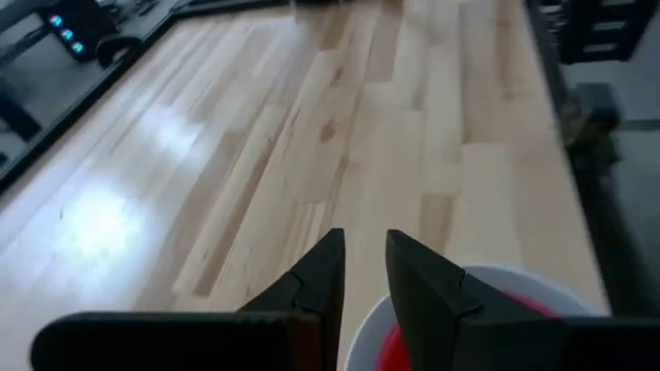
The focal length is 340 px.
> From where this photo was taken, how far away is pixel [561, 29]? Answer in a sentence.
The z-distance from the camera to pixel [561, 29] is 24.9 in.
> please estimate depth for pixel [128, 228]
Answer in a sentence.
Pixel [128, 228] has a depth from the camera of 15.6 in.
> How much more distant from the viewpoint is pixel [154, 98] than pixel [224, 299]? Answer in a sentence.
Measured from the camera, pixel [154, 98] sits behind pixel [224, 299] by 10.5 in.
> Work out how far pixel [547, 110] is from the camera's viewpoint. Answer in a sentence.
Pixel [547, 110] appears at a camera distance of 14.7 in.
> Of the two, pixel [396, 203] and pixel [110, 178], which is closest to the camera? Answer in a sentence.
Weighing pixel [396, 203] against pixel [110, 178] for camera distance, the nearer is pixel [396, 203].
> what's the real distance pixel [547, 110] to pixel [224, 299]
Answer in a sentence.
The direct distance between pixel [547, 110] and pixel [224, 299] works out to 15.7 in.
